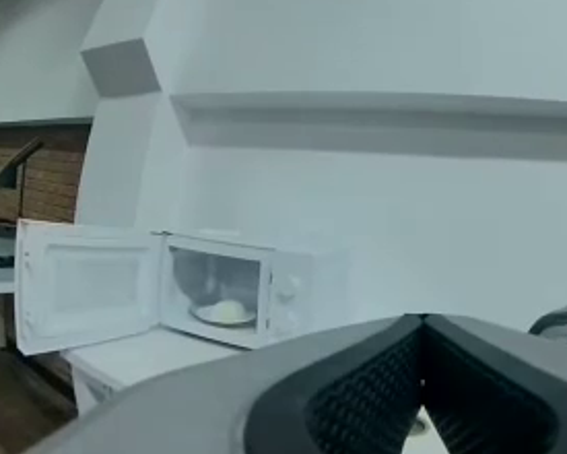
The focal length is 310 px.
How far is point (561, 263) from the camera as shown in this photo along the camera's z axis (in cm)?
71.0

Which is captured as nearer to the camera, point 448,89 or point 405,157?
point 448,89

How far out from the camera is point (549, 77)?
599 mm

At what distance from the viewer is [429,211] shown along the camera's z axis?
907mm

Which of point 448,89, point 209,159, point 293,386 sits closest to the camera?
point 293,386

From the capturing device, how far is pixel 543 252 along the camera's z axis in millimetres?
738

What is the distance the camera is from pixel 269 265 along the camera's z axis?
75.6cm

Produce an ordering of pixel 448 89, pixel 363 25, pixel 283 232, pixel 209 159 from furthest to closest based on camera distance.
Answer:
pixel 209 159, pixel 283 232, pixel 363 25, pixel 448 89

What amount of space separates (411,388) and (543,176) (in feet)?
3.315

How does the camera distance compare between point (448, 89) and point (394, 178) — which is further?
point (394, 178)

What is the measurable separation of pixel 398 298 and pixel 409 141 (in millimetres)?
520

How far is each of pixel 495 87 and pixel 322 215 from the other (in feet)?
2.287

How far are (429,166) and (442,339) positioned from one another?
94.3cm

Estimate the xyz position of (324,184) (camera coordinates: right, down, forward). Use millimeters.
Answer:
(135, -142, 1069)

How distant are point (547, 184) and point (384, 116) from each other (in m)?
0.610

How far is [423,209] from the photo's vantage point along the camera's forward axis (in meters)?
0.916

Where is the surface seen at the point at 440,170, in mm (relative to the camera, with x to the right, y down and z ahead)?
(487, -175, 893)

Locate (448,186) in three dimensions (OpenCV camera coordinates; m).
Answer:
(0.508, -0.118, 0.880)

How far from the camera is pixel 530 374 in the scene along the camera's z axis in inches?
2.10

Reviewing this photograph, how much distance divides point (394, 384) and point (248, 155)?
1.172 m

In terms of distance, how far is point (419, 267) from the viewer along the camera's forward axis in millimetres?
920

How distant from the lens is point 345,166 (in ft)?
3.404

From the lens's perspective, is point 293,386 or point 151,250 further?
point 151,250
